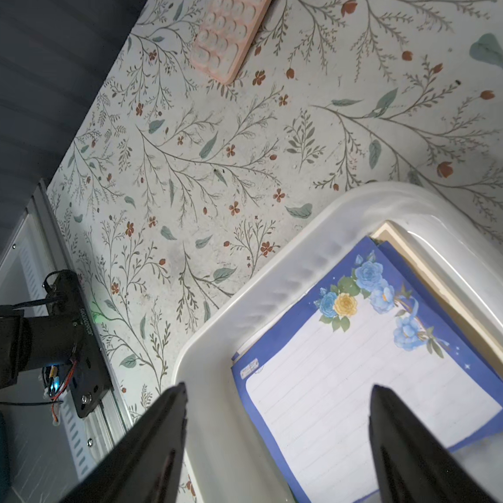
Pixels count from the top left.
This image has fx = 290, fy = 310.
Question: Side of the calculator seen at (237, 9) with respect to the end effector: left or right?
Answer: left

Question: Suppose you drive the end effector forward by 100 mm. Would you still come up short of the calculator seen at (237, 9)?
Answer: yes

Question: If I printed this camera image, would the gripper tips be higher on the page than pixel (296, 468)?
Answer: yes

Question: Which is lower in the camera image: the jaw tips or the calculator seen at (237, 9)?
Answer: the jaw tips

